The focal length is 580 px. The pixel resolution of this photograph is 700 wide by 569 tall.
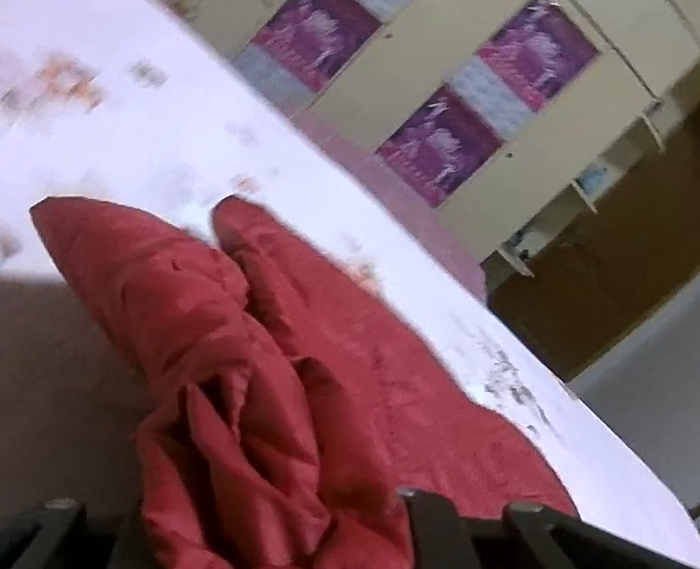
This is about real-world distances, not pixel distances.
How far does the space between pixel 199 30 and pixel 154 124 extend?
2.15 m

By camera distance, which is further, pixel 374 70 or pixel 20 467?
pixel 374 70

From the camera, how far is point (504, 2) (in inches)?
82.63

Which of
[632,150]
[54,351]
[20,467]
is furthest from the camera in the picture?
[632,150]

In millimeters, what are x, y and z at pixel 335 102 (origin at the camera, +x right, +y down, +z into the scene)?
(-53, -764, 2352)

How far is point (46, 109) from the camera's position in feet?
0.94

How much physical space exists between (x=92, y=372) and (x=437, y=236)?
5.945ft

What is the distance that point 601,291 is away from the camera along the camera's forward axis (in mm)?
3026

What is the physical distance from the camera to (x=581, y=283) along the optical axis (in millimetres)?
3018

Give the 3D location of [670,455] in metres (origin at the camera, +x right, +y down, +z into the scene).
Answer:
(1.556, 0.779, 2.380)

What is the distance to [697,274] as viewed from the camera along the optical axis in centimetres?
291.4

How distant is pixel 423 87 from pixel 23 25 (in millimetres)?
2124

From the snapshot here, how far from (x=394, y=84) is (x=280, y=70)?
1.554 ft

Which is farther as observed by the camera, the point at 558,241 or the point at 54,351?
the point at 558,241

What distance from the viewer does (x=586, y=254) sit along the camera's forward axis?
2.94 metres

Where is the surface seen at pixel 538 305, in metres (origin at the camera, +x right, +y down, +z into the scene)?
(1.051, 0.102, 3.096)

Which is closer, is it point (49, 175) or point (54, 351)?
point (54, 351)

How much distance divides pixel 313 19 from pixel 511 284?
67.15 inches

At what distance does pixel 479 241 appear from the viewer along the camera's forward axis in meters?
2.58

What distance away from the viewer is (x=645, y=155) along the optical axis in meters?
2.66

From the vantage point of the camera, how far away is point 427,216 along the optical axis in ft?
6.77

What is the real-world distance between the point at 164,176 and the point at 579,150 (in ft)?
7.72

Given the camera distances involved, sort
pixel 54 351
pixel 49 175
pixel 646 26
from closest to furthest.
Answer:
1. pixel 54 351
2. pixel 49 175
3. pixel 646 26
